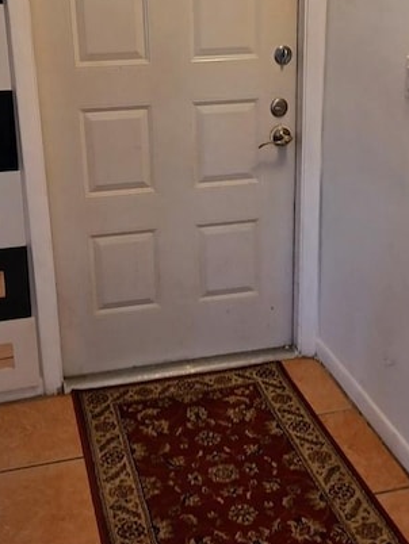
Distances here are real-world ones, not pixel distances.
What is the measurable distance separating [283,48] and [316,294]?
908 millimetres

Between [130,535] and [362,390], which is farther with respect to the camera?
[362,390]

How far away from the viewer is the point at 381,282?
2.42 meters

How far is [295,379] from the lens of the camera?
9.41 feet

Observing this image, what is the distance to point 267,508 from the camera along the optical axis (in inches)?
87.9

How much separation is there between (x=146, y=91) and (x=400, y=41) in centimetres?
86

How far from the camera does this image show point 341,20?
247 centimetres

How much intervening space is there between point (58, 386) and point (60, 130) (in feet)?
2.94

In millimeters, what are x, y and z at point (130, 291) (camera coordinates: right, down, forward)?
(-261, 67, 2817)

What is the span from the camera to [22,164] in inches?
97.8

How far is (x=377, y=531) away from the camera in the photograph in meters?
2.14

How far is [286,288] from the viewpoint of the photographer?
2.98m

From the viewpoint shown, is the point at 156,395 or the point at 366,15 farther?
the point at 156,395

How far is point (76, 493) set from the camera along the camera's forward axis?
2317mm

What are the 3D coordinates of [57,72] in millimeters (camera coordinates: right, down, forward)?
(-467, -637, 2488)

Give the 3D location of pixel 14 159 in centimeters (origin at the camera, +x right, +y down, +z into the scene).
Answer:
(-60, -36, 248)

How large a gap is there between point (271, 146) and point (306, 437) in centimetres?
99

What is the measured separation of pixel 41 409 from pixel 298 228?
1103mm

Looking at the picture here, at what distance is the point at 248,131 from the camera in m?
2.71

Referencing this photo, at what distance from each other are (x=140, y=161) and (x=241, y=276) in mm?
583
